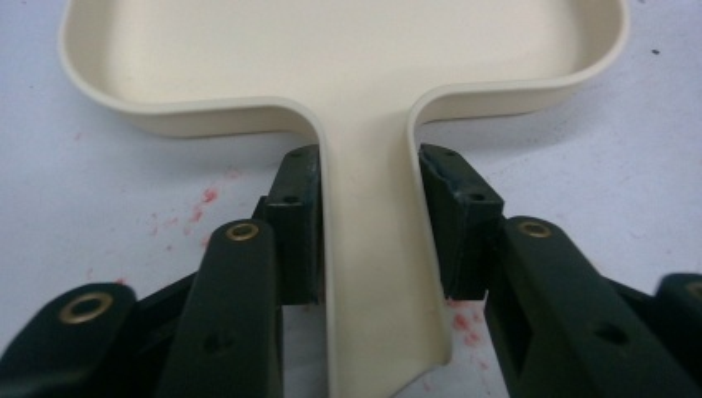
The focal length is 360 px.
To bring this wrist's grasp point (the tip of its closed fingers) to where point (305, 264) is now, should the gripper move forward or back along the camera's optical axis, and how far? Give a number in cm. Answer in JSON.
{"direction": "back", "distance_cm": 3.0}

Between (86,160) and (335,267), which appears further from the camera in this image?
(86,160)

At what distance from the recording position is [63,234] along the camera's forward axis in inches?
4.16

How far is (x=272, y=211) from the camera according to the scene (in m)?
0.074

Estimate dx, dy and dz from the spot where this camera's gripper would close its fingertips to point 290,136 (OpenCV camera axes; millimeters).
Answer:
(-23, -14, 1)

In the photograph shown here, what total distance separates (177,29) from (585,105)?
0.147 meters

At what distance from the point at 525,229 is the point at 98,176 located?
0.400 feet

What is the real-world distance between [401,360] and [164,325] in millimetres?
51

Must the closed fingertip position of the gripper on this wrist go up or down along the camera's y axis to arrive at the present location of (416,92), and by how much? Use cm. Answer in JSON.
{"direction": "up", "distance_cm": 2.9}

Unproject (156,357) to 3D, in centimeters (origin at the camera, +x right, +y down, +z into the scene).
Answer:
(-3.3, 2.7, 6.0)

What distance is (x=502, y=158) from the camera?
115mm

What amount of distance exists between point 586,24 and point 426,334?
0.115 meters

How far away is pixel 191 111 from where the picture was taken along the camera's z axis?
9.3 centimetres

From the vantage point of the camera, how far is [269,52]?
11.9 cm

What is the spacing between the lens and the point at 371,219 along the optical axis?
0.095 m

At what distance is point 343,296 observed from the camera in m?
0.087

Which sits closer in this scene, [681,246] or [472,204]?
[472,204]

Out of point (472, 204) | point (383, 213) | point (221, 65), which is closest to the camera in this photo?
point (472, 204)

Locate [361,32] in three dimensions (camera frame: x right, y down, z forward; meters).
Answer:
(0.004, -0.056, 0.121)

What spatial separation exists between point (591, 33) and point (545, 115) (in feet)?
0.097

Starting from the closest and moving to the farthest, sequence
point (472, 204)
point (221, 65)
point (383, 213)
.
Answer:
point (472, 204) < point (383, 213) < point (221, 65)

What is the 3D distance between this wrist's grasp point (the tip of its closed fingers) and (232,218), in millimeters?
42

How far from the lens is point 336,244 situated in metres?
0.092

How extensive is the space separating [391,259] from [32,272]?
10.2 centimetres

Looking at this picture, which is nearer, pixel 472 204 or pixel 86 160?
pixel 472 204

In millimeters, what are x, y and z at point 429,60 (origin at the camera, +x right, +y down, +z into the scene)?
(25, -45, 116)

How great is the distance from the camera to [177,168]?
11.3 cm
